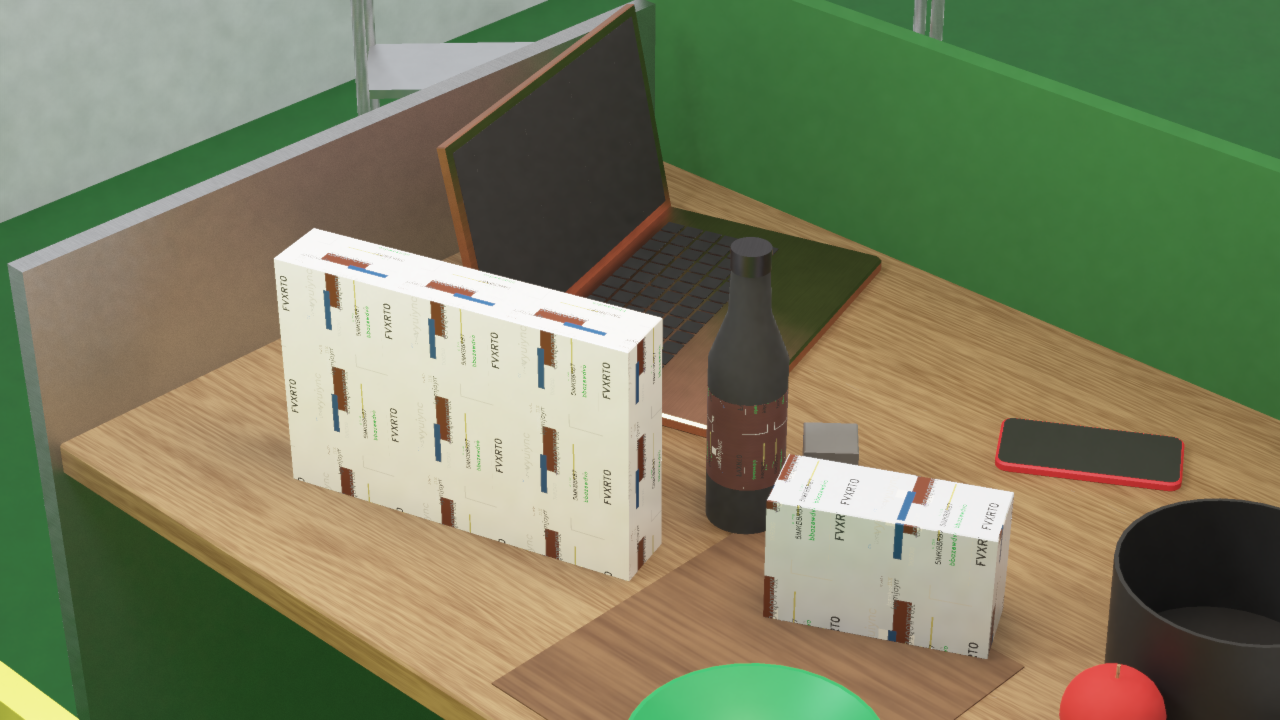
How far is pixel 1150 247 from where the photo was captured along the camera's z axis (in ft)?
6.594

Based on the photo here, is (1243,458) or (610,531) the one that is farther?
(1243,458)

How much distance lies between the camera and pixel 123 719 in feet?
6.973

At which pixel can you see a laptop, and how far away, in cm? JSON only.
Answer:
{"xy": [613, 219], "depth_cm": 218.8}

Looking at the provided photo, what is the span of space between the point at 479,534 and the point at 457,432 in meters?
0.089

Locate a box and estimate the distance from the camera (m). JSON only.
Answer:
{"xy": [887, 555], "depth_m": 1.700}

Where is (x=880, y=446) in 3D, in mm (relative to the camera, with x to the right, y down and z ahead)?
(192, 69, 1954)

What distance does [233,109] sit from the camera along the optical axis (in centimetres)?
452.6

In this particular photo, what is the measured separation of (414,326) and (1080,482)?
53.8cm

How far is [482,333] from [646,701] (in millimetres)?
295

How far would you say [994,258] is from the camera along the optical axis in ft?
7.000

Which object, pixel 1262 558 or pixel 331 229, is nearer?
pixel 1262 558

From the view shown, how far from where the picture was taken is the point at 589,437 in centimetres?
175.1

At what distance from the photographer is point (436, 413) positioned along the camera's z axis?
5.937 feet

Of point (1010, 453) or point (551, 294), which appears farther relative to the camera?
point (1010, 453)

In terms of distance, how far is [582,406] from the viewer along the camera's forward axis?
68.49 inches

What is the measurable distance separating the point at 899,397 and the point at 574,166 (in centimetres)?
35.2

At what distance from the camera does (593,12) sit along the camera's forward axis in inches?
196.86

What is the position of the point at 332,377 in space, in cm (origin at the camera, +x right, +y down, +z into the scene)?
(-23.2, 1.3, 184.2)
